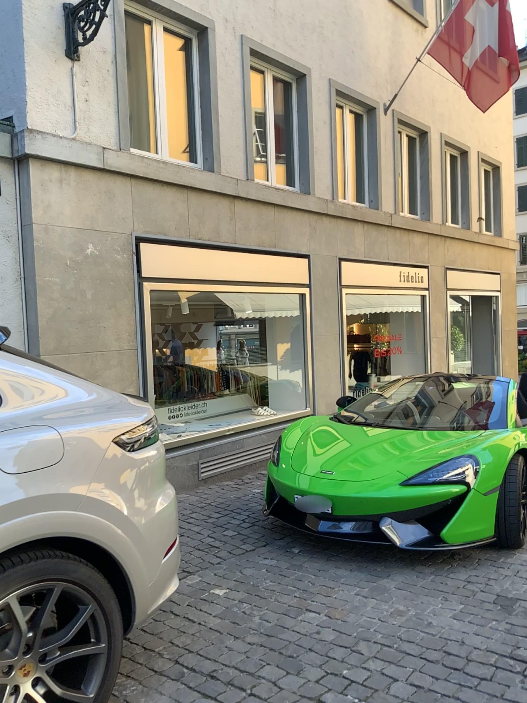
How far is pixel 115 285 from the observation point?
495 cm

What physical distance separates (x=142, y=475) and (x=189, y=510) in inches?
104

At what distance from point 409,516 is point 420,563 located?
291mm

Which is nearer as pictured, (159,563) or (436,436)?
(159,563)

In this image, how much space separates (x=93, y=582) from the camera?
2.06 meters

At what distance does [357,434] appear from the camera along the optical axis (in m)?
4.56

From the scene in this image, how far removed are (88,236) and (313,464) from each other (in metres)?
2.56

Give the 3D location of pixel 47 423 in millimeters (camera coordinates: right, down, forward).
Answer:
(-775, 284, 2105)

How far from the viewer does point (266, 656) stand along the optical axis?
2598 mm

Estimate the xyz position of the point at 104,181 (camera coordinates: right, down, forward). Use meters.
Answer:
(-1.30, -1.34, 4.82)

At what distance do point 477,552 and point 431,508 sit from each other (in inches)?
16.7

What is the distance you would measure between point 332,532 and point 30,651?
8.77 feet

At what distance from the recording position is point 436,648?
261 centimetres

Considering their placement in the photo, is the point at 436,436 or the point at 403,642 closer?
the point at 403,642

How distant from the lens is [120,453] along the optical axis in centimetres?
230

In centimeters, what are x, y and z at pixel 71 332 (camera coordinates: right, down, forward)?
(-153, -9, 470)

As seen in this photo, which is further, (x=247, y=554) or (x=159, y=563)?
(x=247, y=554)

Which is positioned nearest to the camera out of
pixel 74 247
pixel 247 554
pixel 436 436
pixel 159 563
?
pixel 159 563

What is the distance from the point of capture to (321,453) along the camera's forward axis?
14.0 feet

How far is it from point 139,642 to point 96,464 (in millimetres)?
1117

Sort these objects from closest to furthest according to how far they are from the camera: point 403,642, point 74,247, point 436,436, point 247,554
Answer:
point 403,642
point 247,554
point 436,436
point 74,247

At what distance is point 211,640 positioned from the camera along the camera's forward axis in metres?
2.76

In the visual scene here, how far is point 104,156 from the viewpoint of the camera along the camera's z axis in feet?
15.5
